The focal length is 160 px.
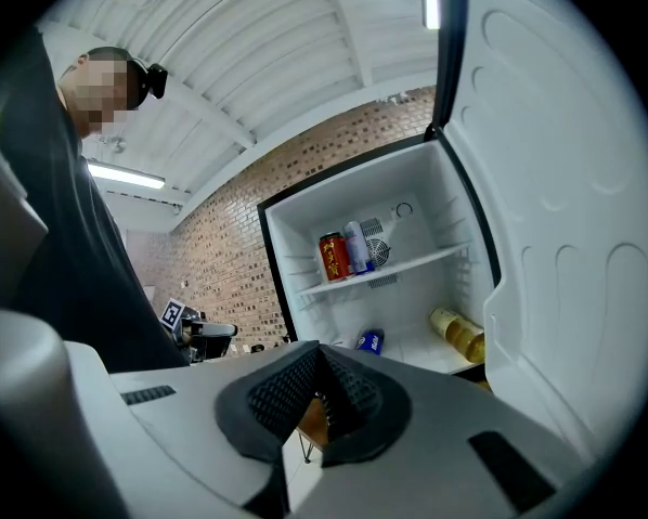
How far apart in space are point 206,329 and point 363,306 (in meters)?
0.42

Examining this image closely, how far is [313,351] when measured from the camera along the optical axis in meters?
0.09

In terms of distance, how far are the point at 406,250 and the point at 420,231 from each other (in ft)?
0.23

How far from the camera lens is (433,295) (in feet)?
1.39

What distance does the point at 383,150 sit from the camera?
0.30m

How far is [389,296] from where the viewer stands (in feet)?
1.52

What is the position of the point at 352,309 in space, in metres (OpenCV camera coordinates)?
(0.090, 0.156, 0.497)

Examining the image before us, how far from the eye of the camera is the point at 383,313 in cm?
46.9

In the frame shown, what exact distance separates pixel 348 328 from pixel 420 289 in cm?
25.3

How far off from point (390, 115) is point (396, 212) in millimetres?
1474

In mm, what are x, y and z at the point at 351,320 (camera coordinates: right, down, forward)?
(88, 192, 497)

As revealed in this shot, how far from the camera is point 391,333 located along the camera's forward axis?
457mm

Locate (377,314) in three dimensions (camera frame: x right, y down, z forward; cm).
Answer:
(16.4, 16.9, 47.3)

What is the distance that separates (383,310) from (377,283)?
85 millimetres

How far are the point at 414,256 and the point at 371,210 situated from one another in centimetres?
18.6

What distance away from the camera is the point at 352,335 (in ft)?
1.62

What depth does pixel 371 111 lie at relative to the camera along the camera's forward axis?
1.25 m

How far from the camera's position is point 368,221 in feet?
1.58
